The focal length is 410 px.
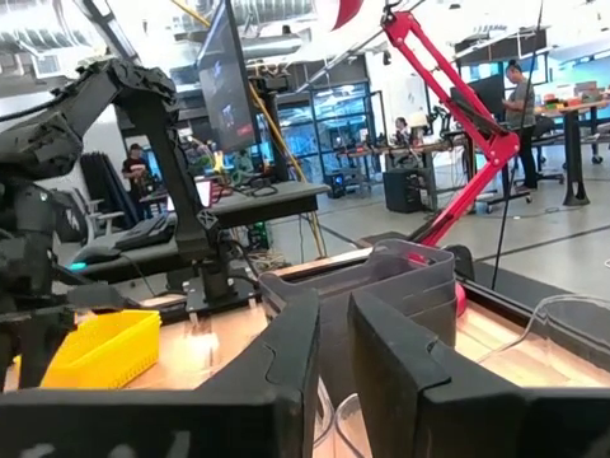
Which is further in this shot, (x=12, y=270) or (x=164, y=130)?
(x=164, y=130)

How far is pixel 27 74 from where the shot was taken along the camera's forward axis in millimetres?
4352

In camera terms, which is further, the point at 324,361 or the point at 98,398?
the point at 324,361

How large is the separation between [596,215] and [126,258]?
376.2cm

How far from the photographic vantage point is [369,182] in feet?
17.15

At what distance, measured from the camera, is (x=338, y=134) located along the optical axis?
5.22 meters

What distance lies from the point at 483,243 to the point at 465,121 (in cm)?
281.3

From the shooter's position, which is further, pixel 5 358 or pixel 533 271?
pixel 533 271

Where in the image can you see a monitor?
[228, 76]

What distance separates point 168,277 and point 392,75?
4.73 meters

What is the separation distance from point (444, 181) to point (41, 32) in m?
4.26

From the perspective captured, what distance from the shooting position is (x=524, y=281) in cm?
244.0

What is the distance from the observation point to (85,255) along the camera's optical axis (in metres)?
1.09

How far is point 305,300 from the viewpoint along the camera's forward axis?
96 millimetres

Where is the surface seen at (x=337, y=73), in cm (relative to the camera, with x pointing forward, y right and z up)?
(513.0, 40.2, 193.7)

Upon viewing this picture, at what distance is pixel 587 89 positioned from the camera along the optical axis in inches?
168.82

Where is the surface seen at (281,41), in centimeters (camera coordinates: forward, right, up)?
(489.0, -28.1, 223.0)

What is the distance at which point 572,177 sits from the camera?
12.802 feet
